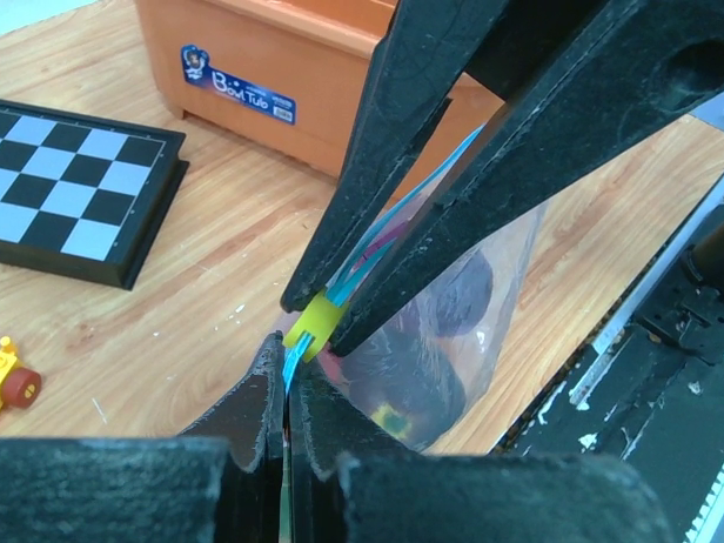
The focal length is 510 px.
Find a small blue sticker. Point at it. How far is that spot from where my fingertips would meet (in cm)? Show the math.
Where the fingertips would meet: at (287, 346), depth: about 14.9 cm
Small blue sticker: at (201, 75), depth: about 46.2 cm
Ahead = object depth - fingertip depth = 46.2 - 14.9 = 31.3 cm
Right of the fingertips: about -8.2 cm
Down from the fingertips: about -21.0 cm
Straight-line distance = sqrt(ahead^2 + right^2 + down^2) = sqrt(31.3^2 + (-8.2)^2 + (-21.0)^2) = 38.6 cm
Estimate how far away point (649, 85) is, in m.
0.07
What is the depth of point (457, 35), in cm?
7.8
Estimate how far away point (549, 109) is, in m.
0.08
